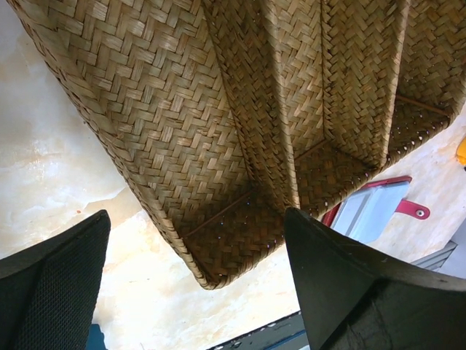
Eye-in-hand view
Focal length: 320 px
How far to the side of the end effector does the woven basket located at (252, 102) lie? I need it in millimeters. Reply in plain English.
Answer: With respect to the gripper tips, the lateral displacement of the woven basket is 31 mm to the right.
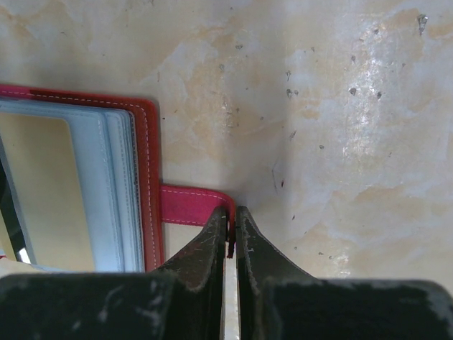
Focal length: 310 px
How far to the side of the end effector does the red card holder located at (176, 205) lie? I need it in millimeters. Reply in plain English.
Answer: With respect to the gripper tips, the lateral displacement of the red card holder is 28 mm to the left.
